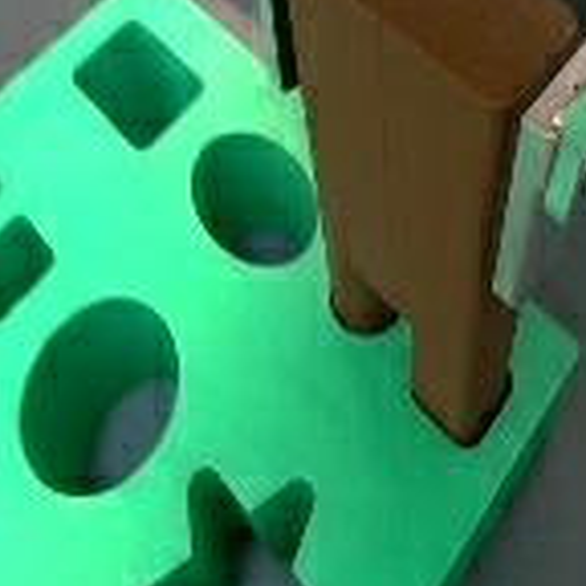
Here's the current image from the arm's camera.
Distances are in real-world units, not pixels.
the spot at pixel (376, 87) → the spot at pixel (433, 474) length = 9.6 cm.
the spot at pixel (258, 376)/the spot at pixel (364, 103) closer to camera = The spot at pixel (364, 103).
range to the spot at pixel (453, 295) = 14.4 cm.
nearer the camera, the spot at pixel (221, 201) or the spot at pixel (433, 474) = The spot at pixel (433, 474).
